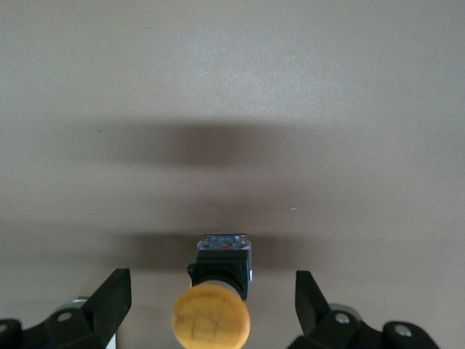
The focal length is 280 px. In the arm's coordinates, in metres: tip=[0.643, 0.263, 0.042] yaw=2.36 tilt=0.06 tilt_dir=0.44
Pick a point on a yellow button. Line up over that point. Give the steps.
Yellow button: at (211, 318)
Spot straight below the gripper: (215, 278)
Gap right in the picture: about 0.000 m
Gap up in the picture: about -0.001 m
Picture right, in the arm's axes = (cos(yaw), sin(yaw)) = (cos(2.36), sin(2.36)) = (-0.710, 0.704)
Picture up, in the arm's axes = (-sin(yaw), cos(yaw)) = (-0.704, -0.710)
Move = gap right * picture right + gap up * picture up = 0.000 * (-0.710, 0.704) + (-0.001) * (-0.704, -0.710) = (0.001, 0.001) m
Target = tip + move = (0.643, 0.263) + (0.001, 0.001) = (0.644, 0.264) m
Distance to move = sqrt(0.001^2 + 0.001^2) = 0.001 m
Lined up before moving (within 0.02 m)? 0.001 < 0.02, so yes
